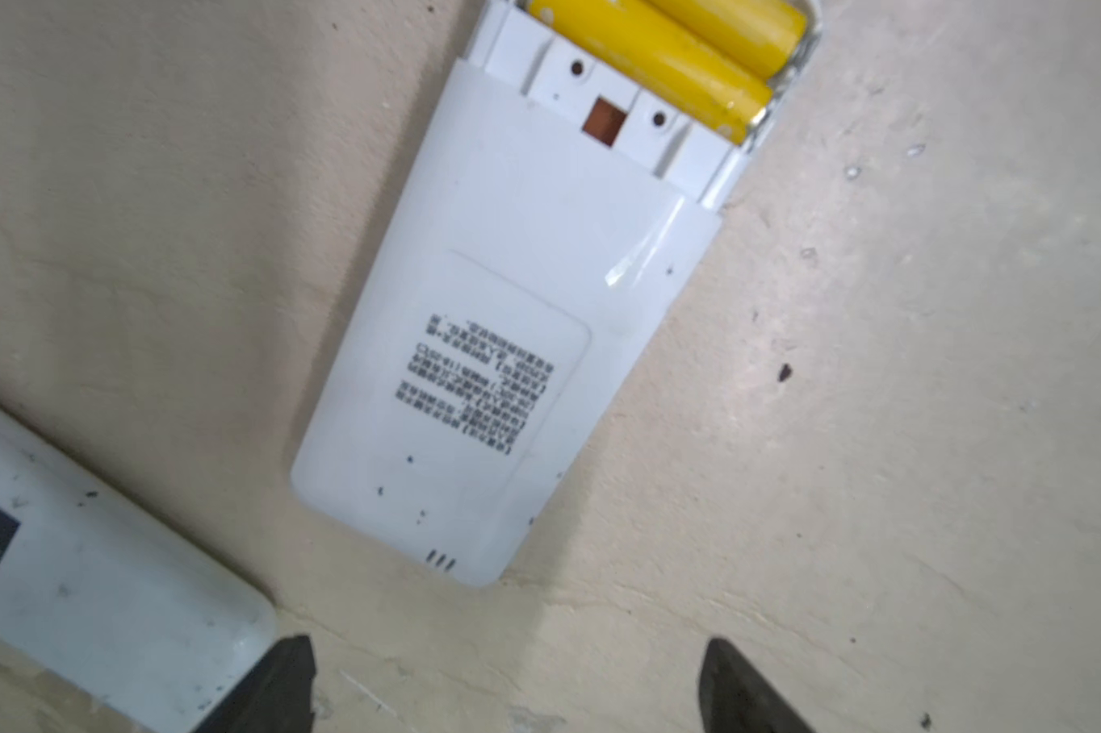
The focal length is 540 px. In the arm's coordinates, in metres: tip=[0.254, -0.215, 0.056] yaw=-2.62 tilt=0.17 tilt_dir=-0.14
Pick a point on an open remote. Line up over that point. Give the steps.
Open remote: pixel (493, 363)
Going straight down, the gripper lands at: (514, 556)
Gap right in the image ≈ -0.005 m
Gap up in the image ≈ 0.044 m
Image right, in the arm's axes = (cos(yaw), sin(yaw)) = (cos(-2.62), sin(-2.62)) = (-0.867, -0.498)
Image up, in the arm's axes = (-sin(yaw), cos(yaw)) = (0.498, -0.867)
Move = gap right × image right + gap up × image up = -0.005 × (-0.867, -0.498) + 0.044 × (0.498, -0.867) = (0.026, -0.036) m
Target = tip + move = (0.254, -0.215) + (0.026, -0.036) = (0.280, -0.251) m
Distance to move = √(0.026² + (-0.036)²) = 0.044 m
Lined up to begin with (within 0.02 m)? 0.044 ≥ 0.02, so no
